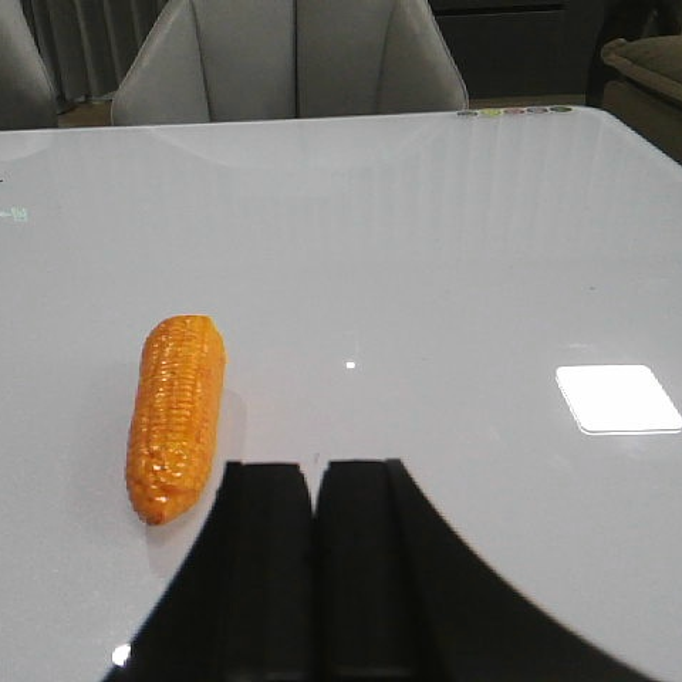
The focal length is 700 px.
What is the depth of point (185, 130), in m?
0.833
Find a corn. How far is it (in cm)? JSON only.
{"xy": [178, 412], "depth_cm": 32.3}
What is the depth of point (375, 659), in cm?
7.5
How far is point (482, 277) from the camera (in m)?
0.502
